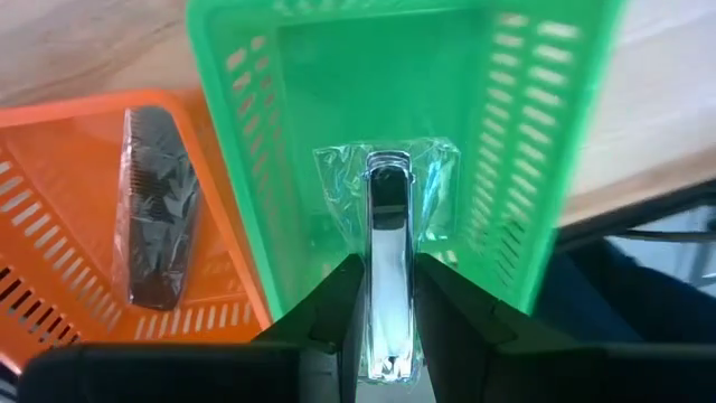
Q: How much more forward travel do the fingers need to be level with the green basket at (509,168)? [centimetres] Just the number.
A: 5.0
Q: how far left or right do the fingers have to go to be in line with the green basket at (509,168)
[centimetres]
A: 5.2 to the right
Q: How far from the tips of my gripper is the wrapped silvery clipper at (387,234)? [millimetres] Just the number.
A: 13
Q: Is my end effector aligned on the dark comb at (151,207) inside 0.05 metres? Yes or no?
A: no
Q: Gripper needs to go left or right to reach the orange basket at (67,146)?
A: left
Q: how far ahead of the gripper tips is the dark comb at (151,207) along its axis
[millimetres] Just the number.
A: 66
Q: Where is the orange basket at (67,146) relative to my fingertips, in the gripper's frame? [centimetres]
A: 13.8 to the left, 2.6 up, 5.8 forward
